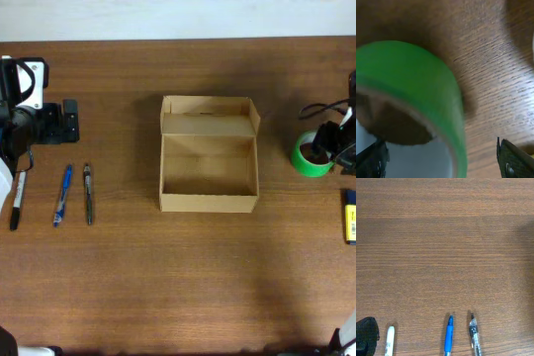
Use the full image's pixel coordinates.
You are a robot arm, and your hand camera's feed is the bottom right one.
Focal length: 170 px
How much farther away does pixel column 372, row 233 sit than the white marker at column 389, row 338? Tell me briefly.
The gap is 6 centimeters.
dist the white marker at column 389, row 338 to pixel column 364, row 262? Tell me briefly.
They're about 15 centimeters apart.
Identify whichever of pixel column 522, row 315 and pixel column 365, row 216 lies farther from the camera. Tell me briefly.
Pixel column 365, row 216 lies farther out.
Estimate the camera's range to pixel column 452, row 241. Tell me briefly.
33 centimeters from the camera.
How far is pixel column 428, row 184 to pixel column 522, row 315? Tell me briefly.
~32 centimeters
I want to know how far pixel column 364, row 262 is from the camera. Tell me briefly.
That's 33 centimeters.
